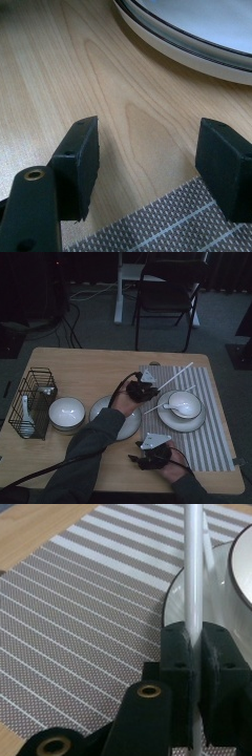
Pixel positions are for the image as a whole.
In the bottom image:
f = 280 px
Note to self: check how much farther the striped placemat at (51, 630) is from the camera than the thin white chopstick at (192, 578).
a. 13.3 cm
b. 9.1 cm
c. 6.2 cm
a.
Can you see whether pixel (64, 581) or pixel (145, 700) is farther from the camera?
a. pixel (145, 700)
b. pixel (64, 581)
b.
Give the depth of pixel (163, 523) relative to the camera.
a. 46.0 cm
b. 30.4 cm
b.
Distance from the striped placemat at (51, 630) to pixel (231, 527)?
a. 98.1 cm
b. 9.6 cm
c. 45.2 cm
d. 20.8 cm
d.
